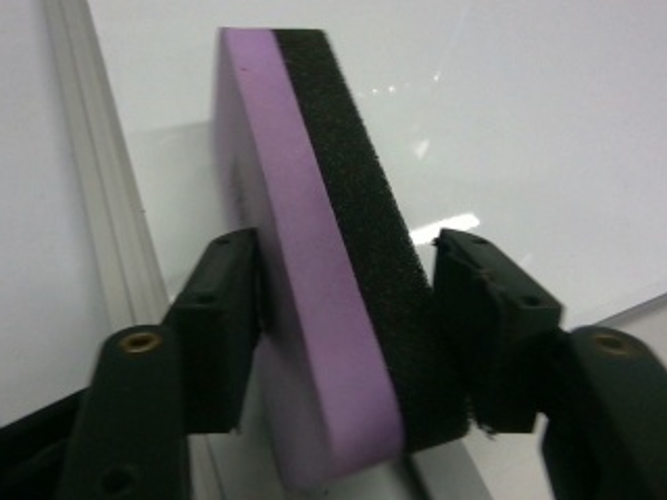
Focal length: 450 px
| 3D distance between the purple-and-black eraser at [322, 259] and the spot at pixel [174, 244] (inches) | 3.0 |
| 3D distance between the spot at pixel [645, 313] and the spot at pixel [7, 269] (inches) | 8.2 |
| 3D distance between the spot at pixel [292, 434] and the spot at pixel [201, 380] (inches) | 1.0 |
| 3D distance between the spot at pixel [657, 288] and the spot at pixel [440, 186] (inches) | 3.2 |
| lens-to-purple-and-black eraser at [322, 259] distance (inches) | 3.4 |
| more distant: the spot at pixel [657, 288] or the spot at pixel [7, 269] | spot at pixel [657, 288] |
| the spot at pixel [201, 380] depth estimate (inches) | 2.9 |
